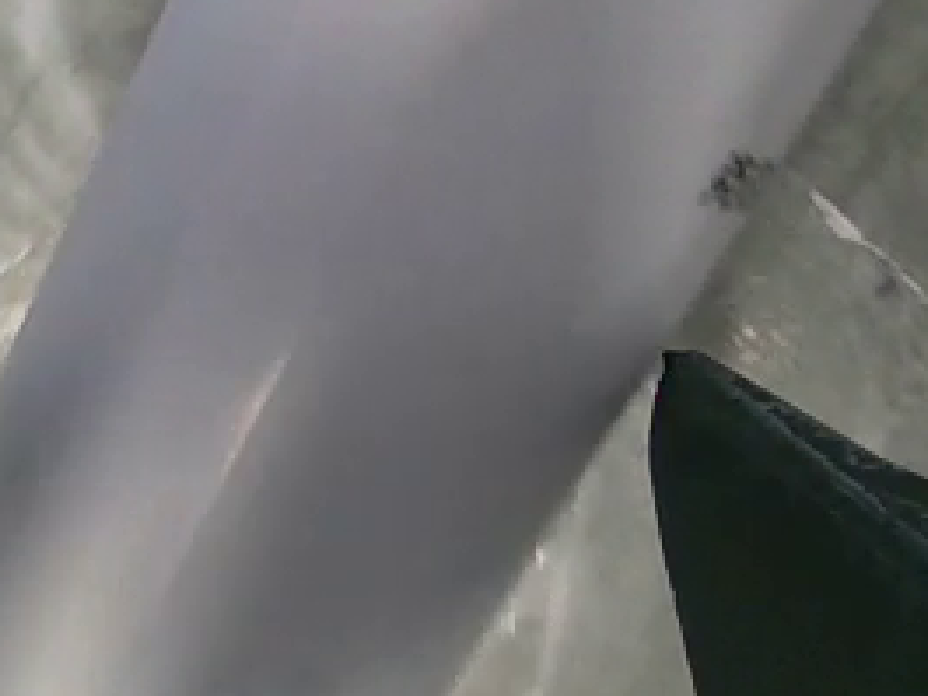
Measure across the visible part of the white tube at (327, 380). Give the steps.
Physical size ≈ 5.7 cm
Opposite edges: (61, 255), (565, 492)
Apparent size = √((565 - 61)² + (492 - 255)²) = 557 px
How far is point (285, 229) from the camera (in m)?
0.126
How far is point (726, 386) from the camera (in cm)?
12.9
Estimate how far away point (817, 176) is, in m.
0.185
